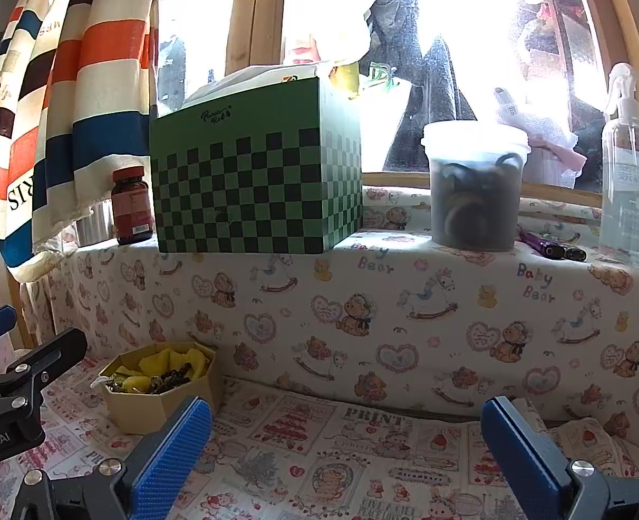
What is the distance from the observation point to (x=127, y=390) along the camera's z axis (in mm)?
234

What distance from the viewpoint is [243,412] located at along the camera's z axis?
27.0cm

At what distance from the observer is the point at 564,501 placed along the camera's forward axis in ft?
0.138

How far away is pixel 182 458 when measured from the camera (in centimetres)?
7.9

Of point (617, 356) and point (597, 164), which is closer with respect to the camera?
point (617, 356)

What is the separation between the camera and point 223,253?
0.967ft

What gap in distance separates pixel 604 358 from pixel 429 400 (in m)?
0.170

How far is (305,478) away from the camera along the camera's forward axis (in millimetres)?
188

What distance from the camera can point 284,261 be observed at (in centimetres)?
27.6

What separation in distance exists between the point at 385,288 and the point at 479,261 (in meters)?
0.077

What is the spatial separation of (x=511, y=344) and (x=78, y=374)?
519 mm

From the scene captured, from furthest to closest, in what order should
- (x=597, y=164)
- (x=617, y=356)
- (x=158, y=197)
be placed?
(x=597, y=164) > (x=158, y=197) > (x=617, y=356)

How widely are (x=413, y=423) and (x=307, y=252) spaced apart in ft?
0.561

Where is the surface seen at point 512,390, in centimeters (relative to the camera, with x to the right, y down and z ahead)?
(16.7, 10.9, 22.7)

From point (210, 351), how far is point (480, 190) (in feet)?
0.955

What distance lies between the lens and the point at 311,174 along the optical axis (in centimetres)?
22.6

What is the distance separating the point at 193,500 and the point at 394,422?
17.9 cm

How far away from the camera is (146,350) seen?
0.319m

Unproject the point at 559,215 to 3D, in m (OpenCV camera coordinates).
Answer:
(0.261, -0.059, 0.285)

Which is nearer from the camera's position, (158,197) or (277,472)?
(277,472)

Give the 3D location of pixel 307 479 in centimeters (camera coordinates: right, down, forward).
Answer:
(-1.2, 15.0, 18.7)

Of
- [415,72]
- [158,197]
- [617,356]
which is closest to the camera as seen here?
[617,356]

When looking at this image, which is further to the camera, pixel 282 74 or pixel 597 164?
pixel 597 164
